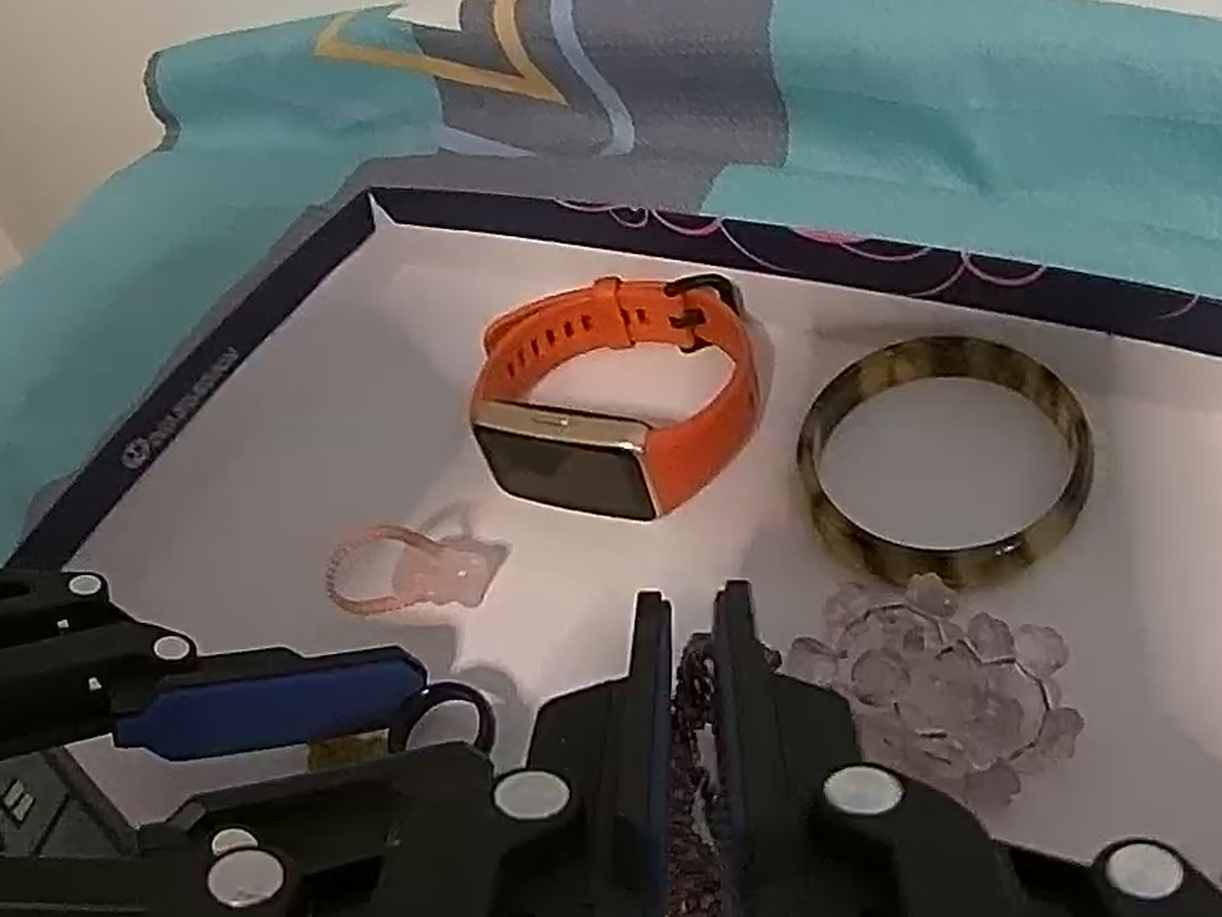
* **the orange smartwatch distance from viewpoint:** 7 inches
